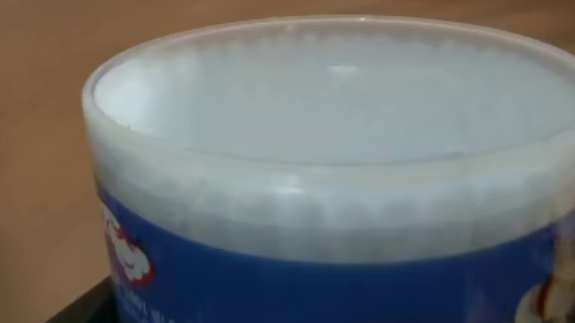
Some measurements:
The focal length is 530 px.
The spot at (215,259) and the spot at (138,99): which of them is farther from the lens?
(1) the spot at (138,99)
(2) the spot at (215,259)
(1) the spot at (138,99)
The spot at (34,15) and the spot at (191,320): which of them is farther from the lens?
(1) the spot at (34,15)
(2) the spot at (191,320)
(1) the spot at (34,15)
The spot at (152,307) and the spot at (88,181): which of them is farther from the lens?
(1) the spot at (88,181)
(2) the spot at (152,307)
(1) the spot at (88,181)
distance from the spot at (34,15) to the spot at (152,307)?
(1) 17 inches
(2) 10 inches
(1) 17 inches
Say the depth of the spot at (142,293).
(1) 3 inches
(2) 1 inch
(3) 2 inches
(1) 3 inches
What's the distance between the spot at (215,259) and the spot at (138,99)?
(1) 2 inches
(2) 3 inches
(2) 3 inches
